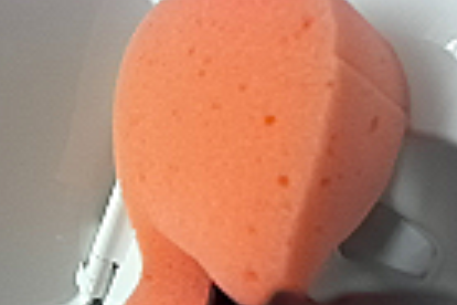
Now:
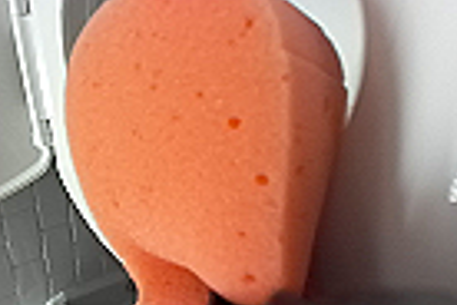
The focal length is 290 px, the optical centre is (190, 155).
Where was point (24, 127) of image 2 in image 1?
[74, 252]
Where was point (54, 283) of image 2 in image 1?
out of view
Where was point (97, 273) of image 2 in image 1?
out of view
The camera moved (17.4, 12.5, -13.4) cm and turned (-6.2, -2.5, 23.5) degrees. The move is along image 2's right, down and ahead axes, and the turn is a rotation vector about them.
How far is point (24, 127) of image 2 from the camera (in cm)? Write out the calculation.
In image 1: (74, 252)
Lens distortion: small
Without the rotation = (74, 252) rotated by (6.2, 2.5, -23.5) degrees = (131, 251)
Parallax in y = 251 - 127 = 124 px
Pixels from centre = 251 - 155 = 96 px
Depth = (focal length × move down - pixels from centre × move ahead) / parallax = (290 × 12.5 - 96 × (-13.4)) / 124 = (3625 - (-1286.4)) / 124 = 4911.4 / 124 = 39.6 cm
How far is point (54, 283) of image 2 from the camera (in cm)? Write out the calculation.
In image 1: out of view, so can't triangulate
Estimated depth ≈ 82.4 cm
